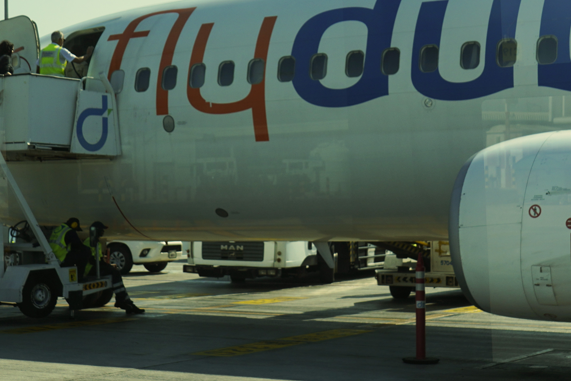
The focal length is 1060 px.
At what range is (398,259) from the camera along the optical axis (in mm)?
21853

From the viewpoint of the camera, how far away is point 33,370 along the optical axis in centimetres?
1269

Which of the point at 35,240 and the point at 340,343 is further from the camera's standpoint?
the point at 35,240

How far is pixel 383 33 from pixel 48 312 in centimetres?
826

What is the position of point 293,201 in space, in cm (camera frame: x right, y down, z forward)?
(12, 15, 1537)

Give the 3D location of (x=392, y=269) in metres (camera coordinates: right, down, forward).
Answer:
(2.18, 1.62, 21.70)

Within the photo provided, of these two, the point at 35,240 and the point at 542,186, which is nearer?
the point at 542,186

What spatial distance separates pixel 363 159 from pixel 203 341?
3514mm

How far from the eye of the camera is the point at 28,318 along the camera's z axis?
1884cm

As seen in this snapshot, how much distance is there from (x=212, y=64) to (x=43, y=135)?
298cm

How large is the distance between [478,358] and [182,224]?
5790mm

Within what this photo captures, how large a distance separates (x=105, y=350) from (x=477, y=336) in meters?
5.34

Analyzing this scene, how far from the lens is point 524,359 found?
13.0m

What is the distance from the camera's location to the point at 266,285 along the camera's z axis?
27.7m

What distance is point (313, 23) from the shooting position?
49.2 feet

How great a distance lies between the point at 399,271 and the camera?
70.8 ft

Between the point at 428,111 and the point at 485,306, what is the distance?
11.3ft

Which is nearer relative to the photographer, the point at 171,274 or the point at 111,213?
the point at 111,213

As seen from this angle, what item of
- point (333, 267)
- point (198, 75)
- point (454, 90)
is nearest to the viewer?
point (454, 90)

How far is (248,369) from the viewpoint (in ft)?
41.1

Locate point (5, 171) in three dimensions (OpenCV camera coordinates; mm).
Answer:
(-4518, -300, 17172)

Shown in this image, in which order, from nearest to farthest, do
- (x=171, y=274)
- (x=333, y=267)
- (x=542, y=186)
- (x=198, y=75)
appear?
1. (x=542, y=186)
2. (x=198, y=75)
3. (x=333, y=267)
4. (x=171, y=274)

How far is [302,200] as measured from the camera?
15264mm
